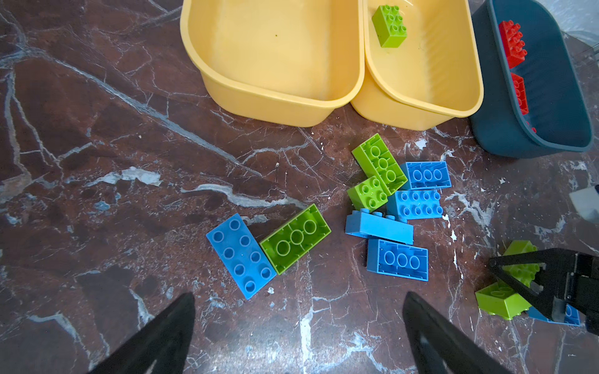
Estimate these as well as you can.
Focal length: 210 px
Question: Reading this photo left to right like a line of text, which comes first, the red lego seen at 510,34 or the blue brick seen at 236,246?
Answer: the blue brick

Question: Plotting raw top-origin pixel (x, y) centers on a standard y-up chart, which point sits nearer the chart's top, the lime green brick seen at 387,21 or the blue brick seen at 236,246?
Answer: the blue brick

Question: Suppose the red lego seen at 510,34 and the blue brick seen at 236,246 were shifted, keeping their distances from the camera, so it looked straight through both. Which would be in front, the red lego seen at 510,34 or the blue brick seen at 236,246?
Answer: the blue brick

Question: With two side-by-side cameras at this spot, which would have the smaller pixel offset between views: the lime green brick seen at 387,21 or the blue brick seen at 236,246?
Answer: the lime green brick

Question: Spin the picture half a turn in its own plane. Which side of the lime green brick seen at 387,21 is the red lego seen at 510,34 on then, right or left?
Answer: left

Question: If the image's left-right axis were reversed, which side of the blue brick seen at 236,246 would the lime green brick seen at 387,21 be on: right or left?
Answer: left

